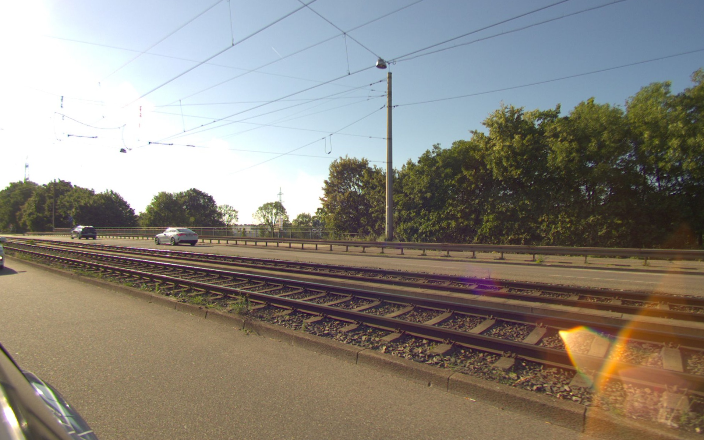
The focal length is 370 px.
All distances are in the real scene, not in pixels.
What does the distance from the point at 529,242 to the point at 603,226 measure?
11.1 feet

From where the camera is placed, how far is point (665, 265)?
15.1m

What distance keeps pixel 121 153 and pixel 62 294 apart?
3103 cm

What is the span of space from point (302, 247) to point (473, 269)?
14.1m

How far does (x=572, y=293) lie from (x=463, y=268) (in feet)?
24.5

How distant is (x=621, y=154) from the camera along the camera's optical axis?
19.4m

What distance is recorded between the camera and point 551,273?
12674 mm

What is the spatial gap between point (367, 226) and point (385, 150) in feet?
24.1

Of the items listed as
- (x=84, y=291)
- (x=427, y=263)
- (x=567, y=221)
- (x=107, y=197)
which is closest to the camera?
(x=84, y=291)

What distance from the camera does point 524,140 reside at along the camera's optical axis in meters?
22.2

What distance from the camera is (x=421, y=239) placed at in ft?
78.1

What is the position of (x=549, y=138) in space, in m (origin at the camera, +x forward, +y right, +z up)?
(20.95, 11.19, 4.46)

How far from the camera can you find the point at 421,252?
23.4 meters

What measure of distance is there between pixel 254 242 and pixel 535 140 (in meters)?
20.5

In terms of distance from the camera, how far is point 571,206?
20.5 meters

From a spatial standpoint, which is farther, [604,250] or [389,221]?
[389,221]

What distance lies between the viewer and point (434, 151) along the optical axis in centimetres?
2432

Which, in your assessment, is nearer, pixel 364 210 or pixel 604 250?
pixel 604 250

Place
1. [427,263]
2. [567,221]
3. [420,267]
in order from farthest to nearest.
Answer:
[567,221] → [427,263] → [420,267]

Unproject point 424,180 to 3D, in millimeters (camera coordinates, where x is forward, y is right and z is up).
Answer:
(24210, 4757, 2529)

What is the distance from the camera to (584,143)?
2016 centimetres

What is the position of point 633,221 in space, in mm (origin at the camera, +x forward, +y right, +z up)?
(18278, 13877, -60)

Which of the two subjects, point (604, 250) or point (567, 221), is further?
point (567, 221)
